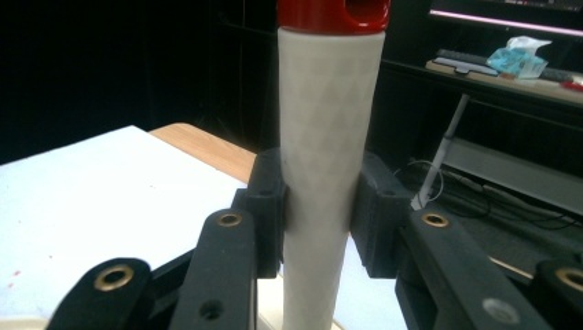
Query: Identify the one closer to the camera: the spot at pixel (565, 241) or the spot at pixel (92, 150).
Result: spot at pixel (92, 150)
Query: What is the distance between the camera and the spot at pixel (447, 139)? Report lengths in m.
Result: 1.40
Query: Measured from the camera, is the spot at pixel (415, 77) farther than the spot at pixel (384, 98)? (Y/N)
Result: N.
